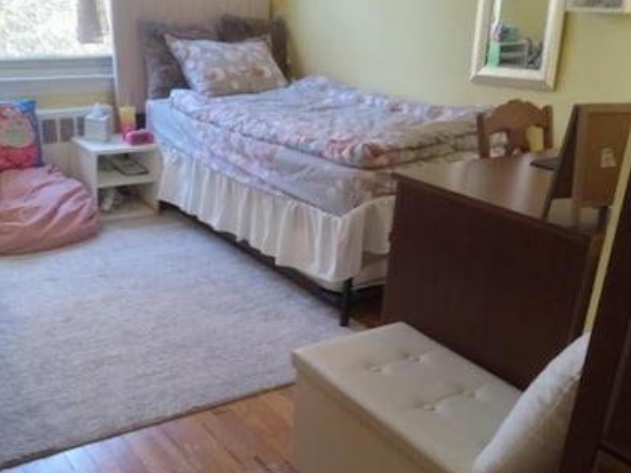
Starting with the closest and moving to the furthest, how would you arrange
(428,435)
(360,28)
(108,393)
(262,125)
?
(428,435), (108,393), (262,125), (360,28)

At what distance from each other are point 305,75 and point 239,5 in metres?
0.63

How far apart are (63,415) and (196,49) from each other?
2649 mm

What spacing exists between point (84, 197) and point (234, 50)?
1280 mm

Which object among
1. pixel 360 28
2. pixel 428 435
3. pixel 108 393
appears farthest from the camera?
pixel 360 28

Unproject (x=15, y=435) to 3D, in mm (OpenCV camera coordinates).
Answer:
(-904, 597, 2022)

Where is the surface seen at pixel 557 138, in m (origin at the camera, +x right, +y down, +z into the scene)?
(1.11, -0.45, 3.25)

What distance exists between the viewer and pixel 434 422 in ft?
5.08

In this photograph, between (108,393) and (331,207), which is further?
(331,207)

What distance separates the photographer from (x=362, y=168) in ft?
9.05

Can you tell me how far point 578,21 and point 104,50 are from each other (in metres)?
2.83

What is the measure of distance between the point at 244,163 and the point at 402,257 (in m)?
1.48

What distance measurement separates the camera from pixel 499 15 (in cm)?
347

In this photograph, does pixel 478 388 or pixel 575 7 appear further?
pixel 575 7

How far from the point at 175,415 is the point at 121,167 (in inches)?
95.1

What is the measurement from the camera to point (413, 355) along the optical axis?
185 centimetres

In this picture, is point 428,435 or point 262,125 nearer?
point 428,435

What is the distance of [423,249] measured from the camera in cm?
198

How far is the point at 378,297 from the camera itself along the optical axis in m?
3.07

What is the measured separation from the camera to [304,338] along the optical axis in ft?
8.97

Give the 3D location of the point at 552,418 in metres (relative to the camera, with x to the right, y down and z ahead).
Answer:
(0.42, 0.32, 1.22)

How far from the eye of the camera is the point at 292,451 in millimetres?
1957

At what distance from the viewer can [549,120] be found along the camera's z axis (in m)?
2.47
